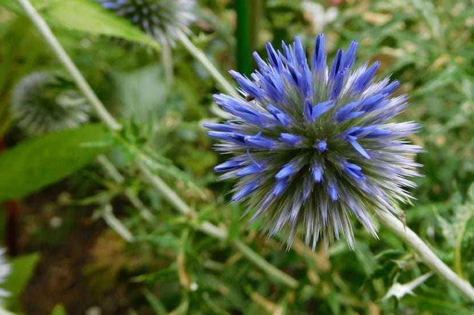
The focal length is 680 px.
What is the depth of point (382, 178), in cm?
16.6
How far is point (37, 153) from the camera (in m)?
0.227
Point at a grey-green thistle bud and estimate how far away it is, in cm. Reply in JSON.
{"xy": [48, 104], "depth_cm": 27.1}
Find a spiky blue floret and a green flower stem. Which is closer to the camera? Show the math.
Spiky blue floret: at (316, 143), depth ≈ 15.9 cm
Green flower stem: at (58, 49), depth ≈ 20.1 cm
Compare the depths: 15.9 < 20.1
Closer: spiky blue floret
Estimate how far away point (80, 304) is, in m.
0.332
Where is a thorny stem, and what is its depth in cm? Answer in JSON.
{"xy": [115, 126], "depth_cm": 21.7}
